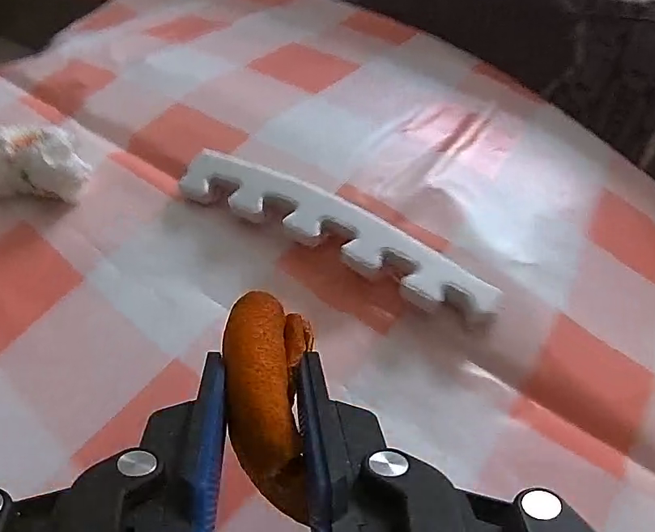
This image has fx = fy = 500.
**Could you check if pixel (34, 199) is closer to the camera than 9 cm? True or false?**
false

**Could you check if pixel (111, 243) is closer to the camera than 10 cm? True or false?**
false

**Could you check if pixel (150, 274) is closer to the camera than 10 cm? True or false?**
false

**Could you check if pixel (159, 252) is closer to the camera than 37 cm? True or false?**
true

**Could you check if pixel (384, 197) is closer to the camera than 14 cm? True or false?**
false

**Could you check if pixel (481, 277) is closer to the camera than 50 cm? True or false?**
true

